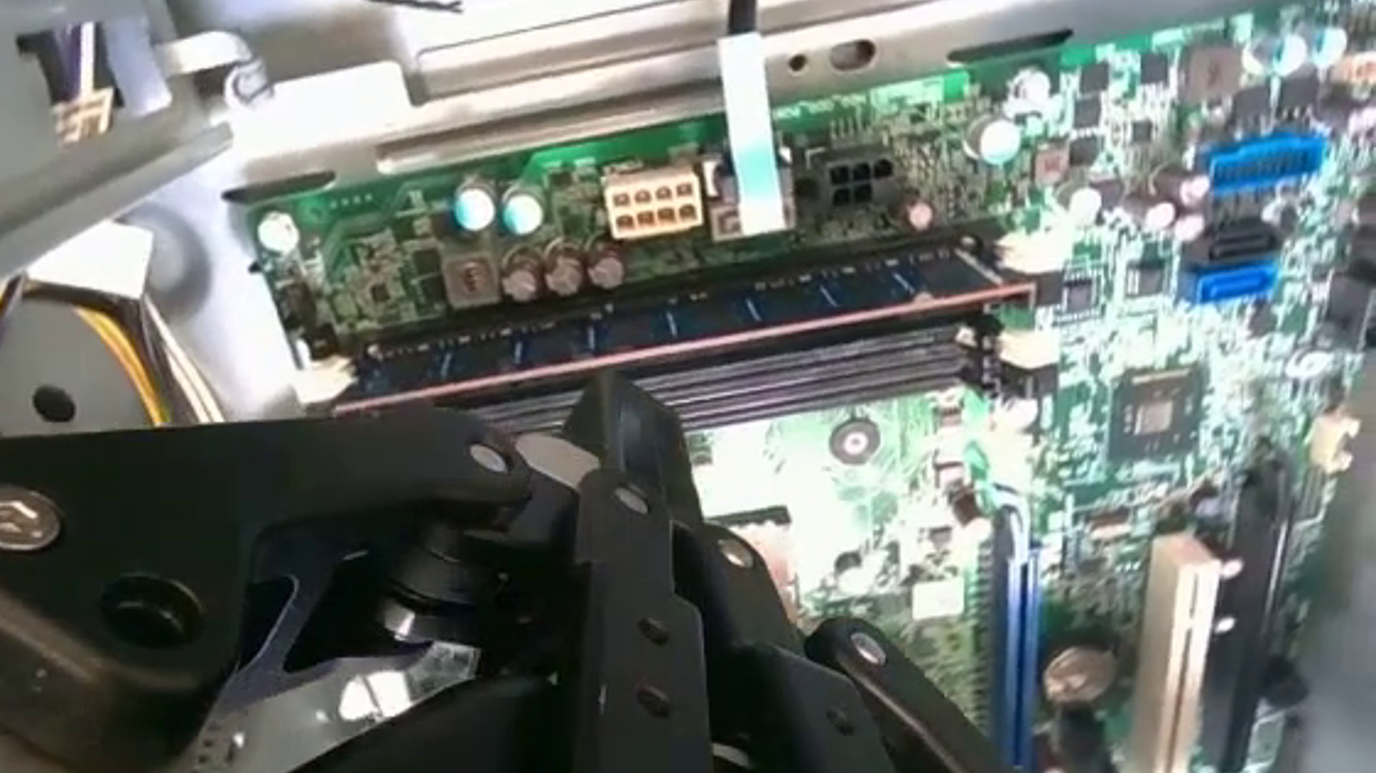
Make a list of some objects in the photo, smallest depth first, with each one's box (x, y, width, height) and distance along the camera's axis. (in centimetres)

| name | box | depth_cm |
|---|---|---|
| black cable | [15, 32, 61, 71] | 16.9 |
| yellow wire | [76, 307, 91, 120] | 21.4 |

